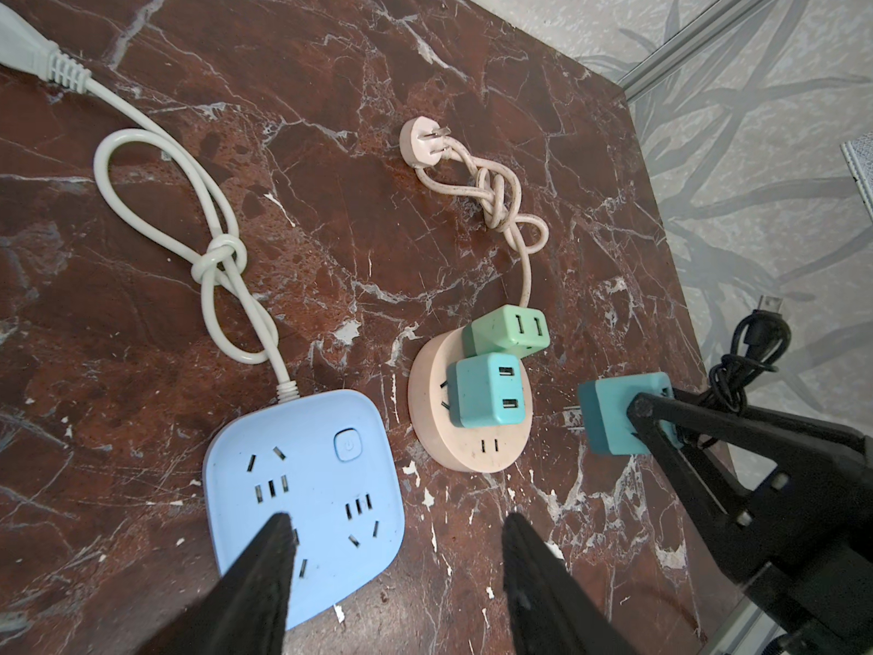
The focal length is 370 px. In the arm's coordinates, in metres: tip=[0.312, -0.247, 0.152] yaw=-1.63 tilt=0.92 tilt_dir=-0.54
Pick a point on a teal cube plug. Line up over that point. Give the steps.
Teal cube plug: at (607, 422)
Going straight down, the gripper lands at: (281, 499)
Error right in the picture: about 0.167 m
Error up in the picture: about 0.035 m
Picture right, in the arm's axes = (cos(yaw), sin(yaw)) = (cos(-1.63), sin(-1.63)) = (-0.059, -0.998)
Picture up, in the arm's axes = (-sin(yaw), cos(yaw)) = (0.998, -0.059)
Move = error right * picture right + error up * picture up = 0.167 * (-0.059, -0.998) + 0.035 * (0.998, -0.059) = (0.025, -0.169) m
New position = tip + move = (0.312, -0.247) + (0.025, -0.169) = (0.337, -0.416) m
Distance to move = sqrt(0.025^2 + (-0.169)^2) = 0.171 m
Lined up already (within 0.02 m)? 0.171 >= 0.02, so no
